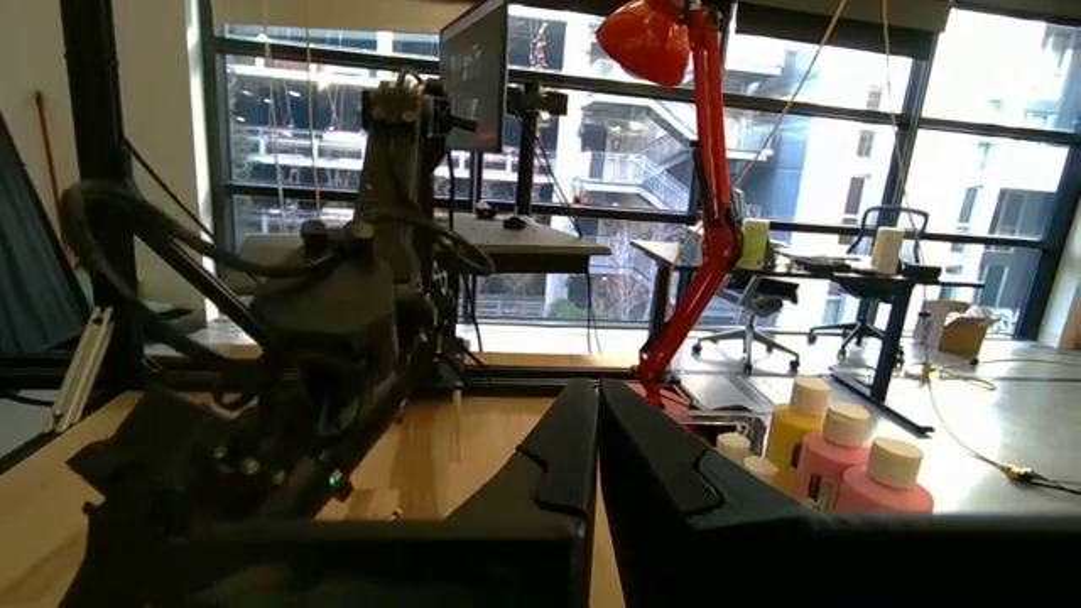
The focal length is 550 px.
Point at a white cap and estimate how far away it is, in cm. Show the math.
Position in the image: (896, 461)
Edge pixels: (888, 485), (899, 441)
Span in pixels = sqrt((899 - 888)^2 + (485 - 441)^2) = 45 px
Real span ≈ 2.8 cm
Distance from the camera = focal length * real span / span in pixels = 550 * 2.8 / 45 = 34.2 cm
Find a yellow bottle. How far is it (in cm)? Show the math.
Position in the image: (798, 416)
Edge pixels: (776, 465), (816, 379)
Span in pixels = sqrt((816 - 776)^2 + (465 - 379)^2) = 95 px
Real span ≈ 7.4 cm
Distance from the camera = focal length * real span / span in pixels = 550 * 7.4 / 95 = 42.8 cm
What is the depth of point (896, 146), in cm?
371.5
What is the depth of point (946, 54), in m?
3.63
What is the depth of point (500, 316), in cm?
367.4
